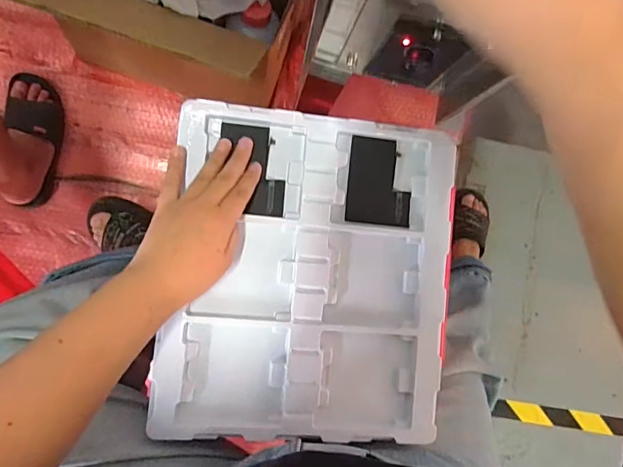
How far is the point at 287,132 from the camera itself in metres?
0.452

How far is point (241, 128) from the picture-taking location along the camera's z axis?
44.8cm

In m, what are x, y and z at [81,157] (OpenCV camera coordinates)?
(-0.465, -0.154, 0.914)

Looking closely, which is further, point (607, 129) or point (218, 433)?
point (218, 433)

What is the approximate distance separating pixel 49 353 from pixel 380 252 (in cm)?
30.0

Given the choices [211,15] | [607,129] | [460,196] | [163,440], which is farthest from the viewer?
[460,196]

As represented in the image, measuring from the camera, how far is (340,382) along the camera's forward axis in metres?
0.452

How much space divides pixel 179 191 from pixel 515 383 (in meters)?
0.957

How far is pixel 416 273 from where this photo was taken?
464 millimetres

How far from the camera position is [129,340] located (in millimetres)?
332

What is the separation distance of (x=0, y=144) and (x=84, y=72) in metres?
0.223

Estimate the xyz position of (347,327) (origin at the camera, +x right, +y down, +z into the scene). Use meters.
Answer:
(0.036, 0.094, 0.453)

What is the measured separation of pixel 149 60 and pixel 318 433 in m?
0.652

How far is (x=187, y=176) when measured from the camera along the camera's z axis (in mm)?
429

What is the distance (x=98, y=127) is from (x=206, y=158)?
0.608 metres

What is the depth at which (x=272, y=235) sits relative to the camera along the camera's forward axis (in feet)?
1.475

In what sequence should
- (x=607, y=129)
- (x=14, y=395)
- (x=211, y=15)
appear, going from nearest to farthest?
(x=607, y=129)
(x=14, y=395)
(x=211, y=15)

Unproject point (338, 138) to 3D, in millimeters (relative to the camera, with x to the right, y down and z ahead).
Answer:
(28, -97, 455)

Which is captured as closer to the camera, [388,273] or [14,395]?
[14,395]

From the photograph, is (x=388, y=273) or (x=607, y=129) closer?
(x=607, y=129)

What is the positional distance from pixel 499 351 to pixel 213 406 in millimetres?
849

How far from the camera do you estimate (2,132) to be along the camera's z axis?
0.743 metres

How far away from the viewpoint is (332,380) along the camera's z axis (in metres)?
0.451
